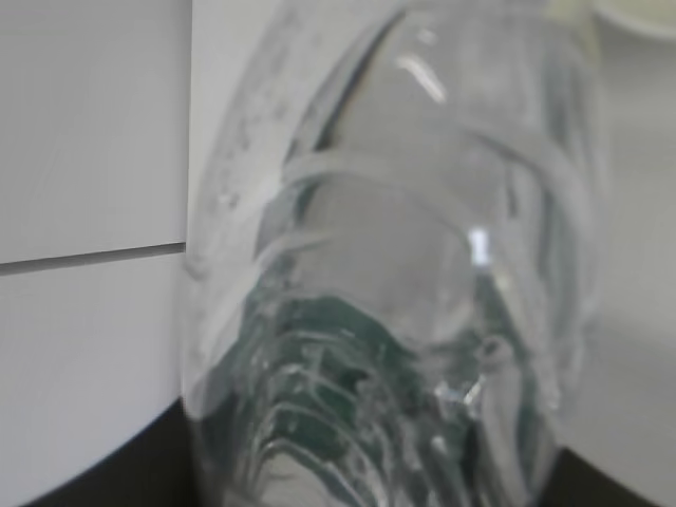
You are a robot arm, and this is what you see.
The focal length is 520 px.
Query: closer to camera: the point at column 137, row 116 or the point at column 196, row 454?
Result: Going with the point at column 196, row 454.
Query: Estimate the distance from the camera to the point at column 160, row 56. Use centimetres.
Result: It's roughly 36.4 cm from the lens.
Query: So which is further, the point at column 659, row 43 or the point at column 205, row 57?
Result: It would be the point at column 205, row 57.
